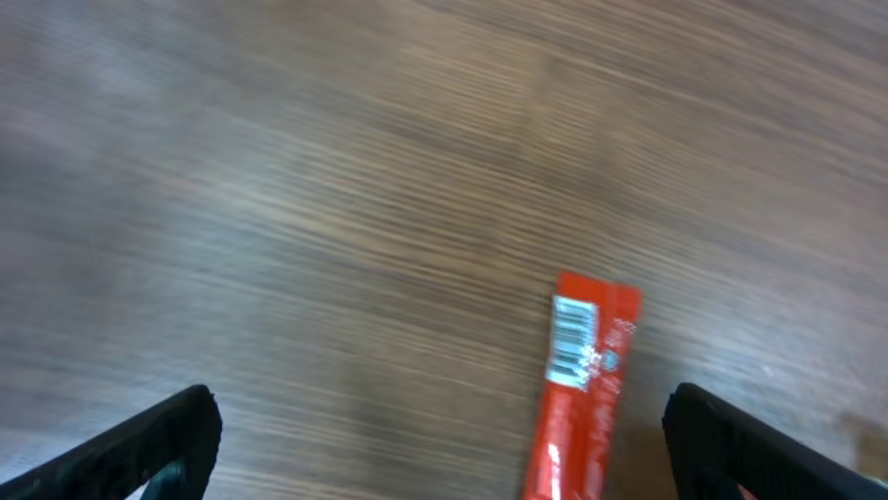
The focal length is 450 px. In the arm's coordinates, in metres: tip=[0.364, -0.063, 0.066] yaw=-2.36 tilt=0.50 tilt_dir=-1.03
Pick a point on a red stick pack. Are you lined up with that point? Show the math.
Red stick pack: pixel (597, 306)
Going straight down, the gripper lands at: (415, 345)
Gap right in the picture ≈ 0.071 m
Gap up in the picture ≈ 0.016 m
Picture right, in the arm's axes = (cos(yaw), sin(yaw)) = (cos(-2.36), sin(-2.36)) = (-0.710, -0.704)
Picture up, in the arm's axes = (-sin(yaw), cos(yaw)) = (0.704, -0.710)
Move = gap right · picture right + gap up · picture up = 0.071 · (-0.710, -0.704) + 0.016 · (0.704, -0.710) = (-0.039, -0.061) m
New position = tip + move = (0.364, -0.063) + (-0.039, -0.061) = (0.325, -0.124) m
Length of the move = √((-0.039)² + (-0.061)²) = 0.072 m
Lined up (within 0.02 m)? 0.072 ≥ 0.02, so no
